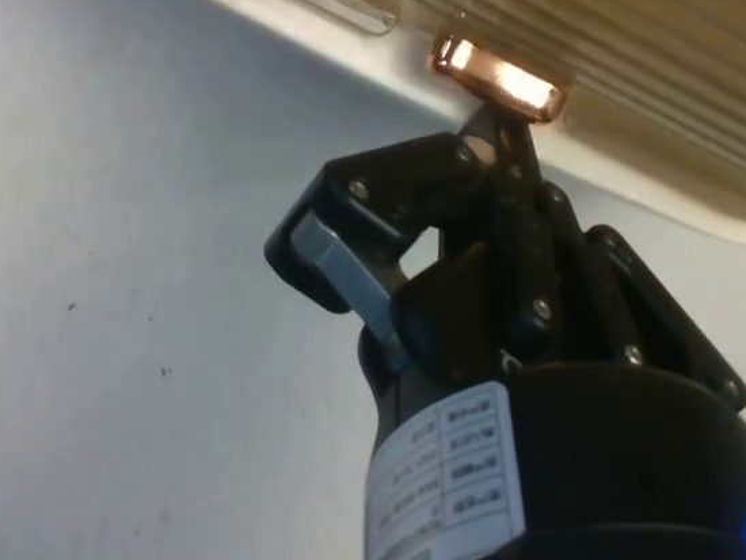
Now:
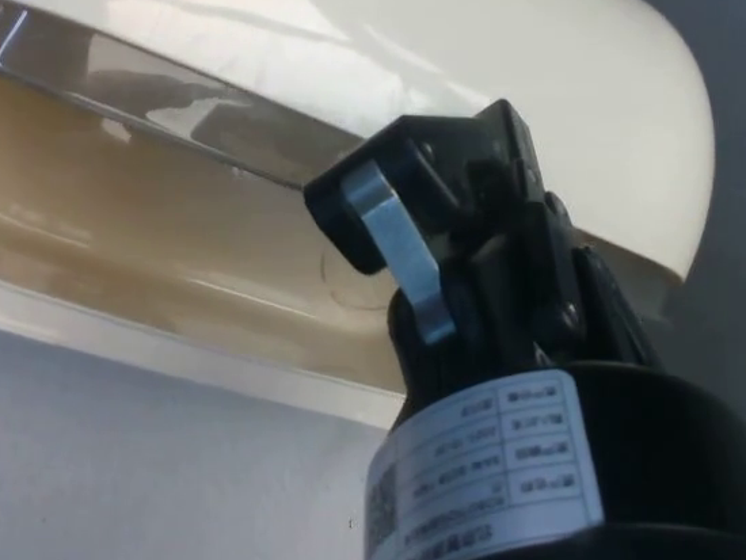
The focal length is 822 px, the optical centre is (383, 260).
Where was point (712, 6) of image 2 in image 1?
out of view
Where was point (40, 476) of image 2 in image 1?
[148, 264]
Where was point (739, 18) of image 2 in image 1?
out of view
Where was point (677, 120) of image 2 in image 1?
out of view
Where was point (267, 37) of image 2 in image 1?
out of view
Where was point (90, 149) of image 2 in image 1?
out of view
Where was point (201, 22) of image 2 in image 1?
out of view
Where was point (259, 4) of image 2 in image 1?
out of view
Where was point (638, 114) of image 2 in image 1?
out of view
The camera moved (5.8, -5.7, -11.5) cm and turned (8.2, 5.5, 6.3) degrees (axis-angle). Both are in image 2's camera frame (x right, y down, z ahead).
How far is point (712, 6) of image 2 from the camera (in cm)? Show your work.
Match in image 1: out of view, so can't triangulate
Depth by eye ≈ 109.7 cm
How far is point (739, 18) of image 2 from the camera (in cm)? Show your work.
Match in image 1: out of view, so can't triangulate
Depth by eye ≈ 105.8 cm
